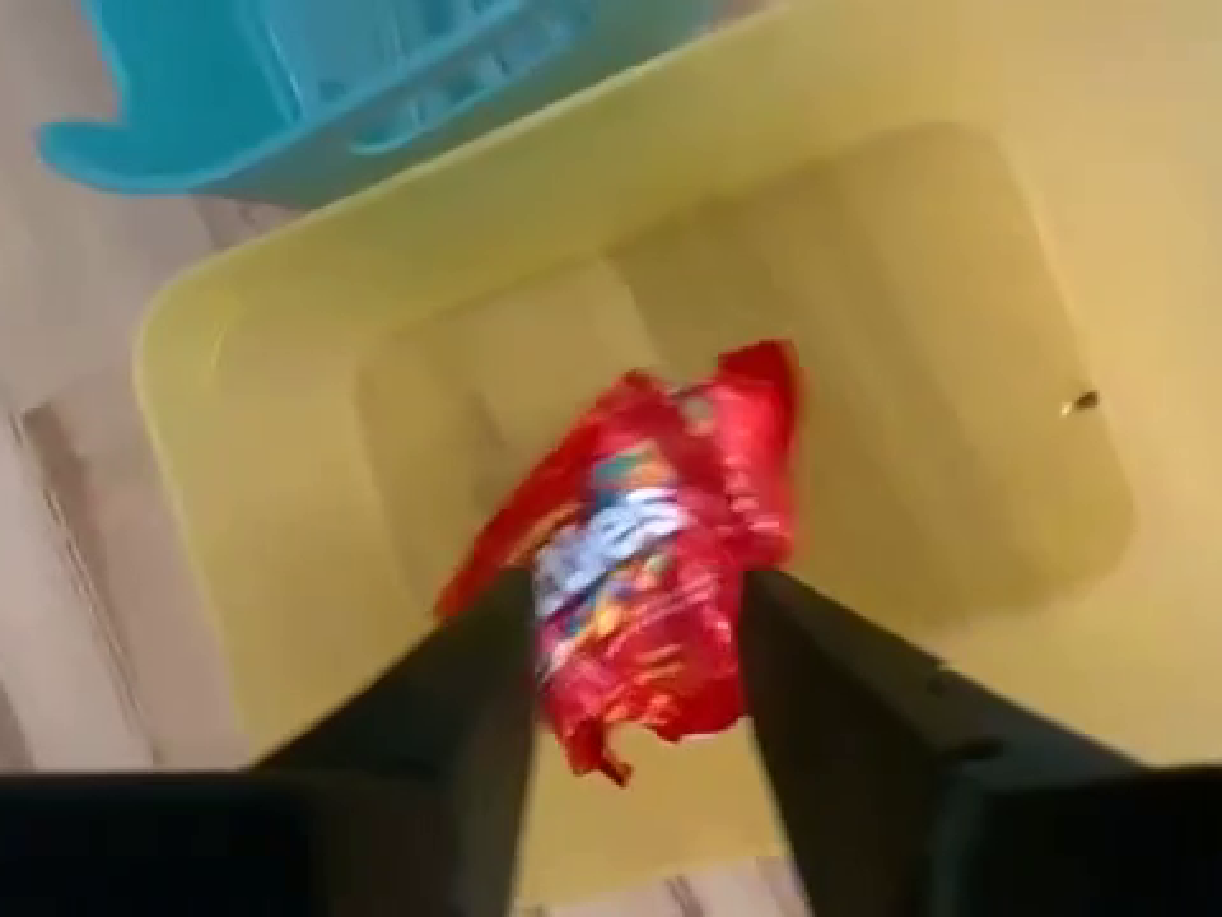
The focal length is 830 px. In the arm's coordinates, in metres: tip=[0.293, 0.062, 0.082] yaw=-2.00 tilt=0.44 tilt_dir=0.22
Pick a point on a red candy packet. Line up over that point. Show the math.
Red candy packet: at (645, 546)
Spot straight below the gripper: (698, 552)
Offset right in the image ≈ -0.010 m
Offset up in the image ≈ 0.001 m
Image right, in the arm's axes = (cos(yaw), sin(yaw)) = (cos(-2.00), sin(-2.00)) = (-0.416, -0.909)
Image up, in the arm's axes = (-sin(yaw), cos(yaw)) = (0.909, -0.416)
Move = offset right × image right + offset up × image up = -0.010 × (-0.416, -0.909) + 0.001 × (0.909, -0.416) = (0.005, 0.009) m
New position = tip + move = (0.293, 0.062) + (0.005, 0.009) = (0.298, 0.071) m
Distance to move = √(0.005² + 0.009²) = 0.010 m
Already lined up (within 0.02 m)? 0.010 < 0.02, so yes
